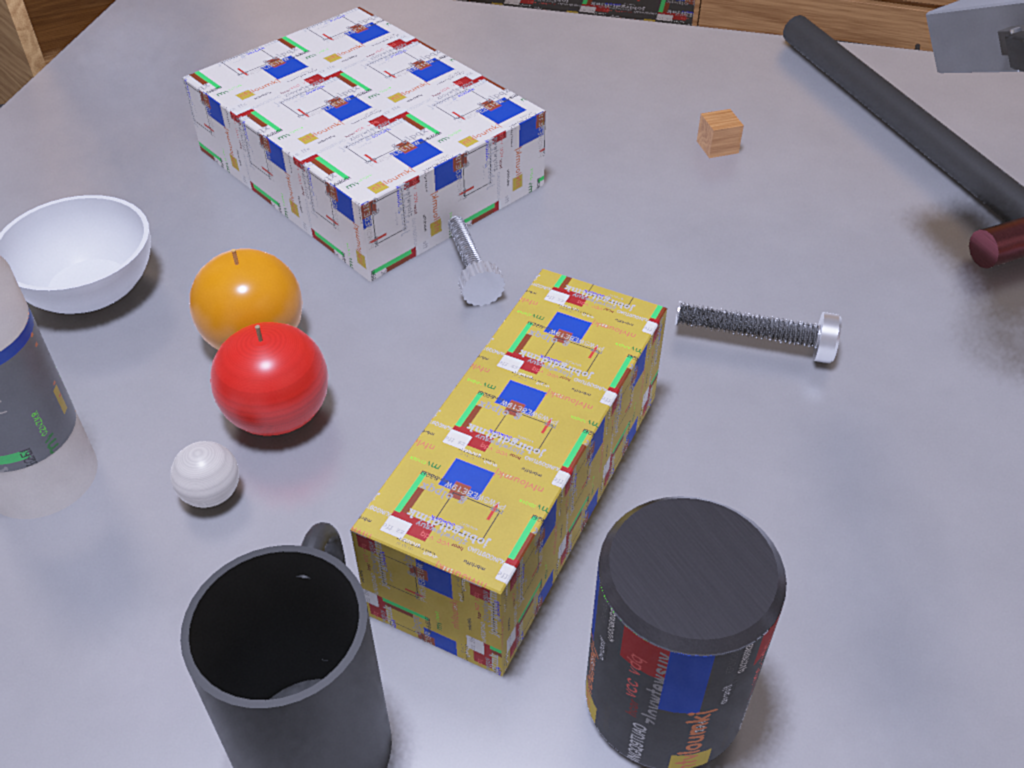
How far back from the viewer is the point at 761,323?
2.080 feet

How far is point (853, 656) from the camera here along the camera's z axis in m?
0.498

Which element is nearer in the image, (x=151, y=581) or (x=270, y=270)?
(x=151, y=581)

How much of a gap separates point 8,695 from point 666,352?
0.406 m

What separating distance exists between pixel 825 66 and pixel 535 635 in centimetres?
58.6

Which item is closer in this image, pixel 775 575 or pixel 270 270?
pixel 775 575

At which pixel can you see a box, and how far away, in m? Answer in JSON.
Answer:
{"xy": [510, 470], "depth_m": 0.484}

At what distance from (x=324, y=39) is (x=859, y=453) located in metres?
0.503

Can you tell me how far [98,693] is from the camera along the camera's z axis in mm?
485

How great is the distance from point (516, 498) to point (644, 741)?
11.9cm

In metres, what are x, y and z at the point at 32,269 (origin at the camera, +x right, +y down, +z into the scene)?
(-0.317, -0.076, 0.679)

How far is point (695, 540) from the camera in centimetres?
41.3

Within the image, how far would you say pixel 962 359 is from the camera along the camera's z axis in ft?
2.099

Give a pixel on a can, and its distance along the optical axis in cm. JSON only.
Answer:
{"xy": [680, 629], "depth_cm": 38.5}

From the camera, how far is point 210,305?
0.600 meters

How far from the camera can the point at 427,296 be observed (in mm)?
681

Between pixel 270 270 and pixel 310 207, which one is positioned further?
pixel 310 207

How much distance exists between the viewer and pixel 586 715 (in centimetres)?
47.8

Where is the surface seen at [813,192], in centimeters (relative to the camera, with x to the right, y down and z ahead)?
(22.3, -14.2, 76.1)
